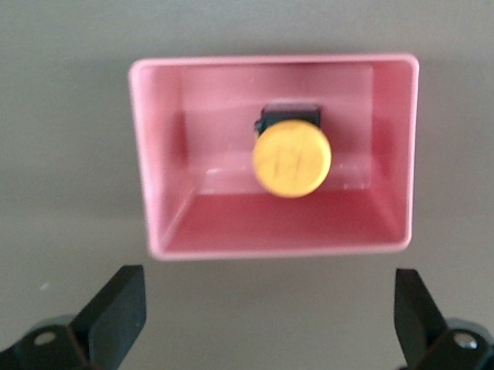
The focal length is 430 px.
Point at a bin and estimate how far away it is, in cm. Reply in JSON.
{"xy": [157, 188], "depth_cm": 23.2}
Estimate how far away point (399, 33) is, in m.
0.282
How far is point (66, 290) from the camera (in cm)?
30.7
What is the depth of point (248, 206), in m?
0.285
